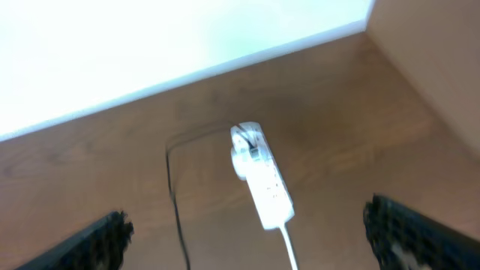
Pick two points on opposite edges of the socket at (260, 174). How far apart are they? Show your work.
True span ≈ 7.0 cm
Edge pixels: (246, 181), (277, 168)
Span in the image = sqrt((277 - 246)^2 + (181 - 168)^2) = 34 px
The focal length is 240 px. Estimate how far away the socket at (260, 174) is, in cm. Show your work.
Depth = focal length * true span / span in the image = 240 * 7.0 / 34 = 49.4 cm
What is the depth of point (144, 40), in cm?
52.1
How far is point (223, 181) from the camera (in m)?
0.515
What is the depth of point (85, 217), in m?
0.511
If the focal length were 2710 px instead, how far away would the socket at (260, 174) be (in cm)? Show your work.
Depth = focal length * true span / span in the image = 2710 * 7.0 / 34 = 557.9 cm
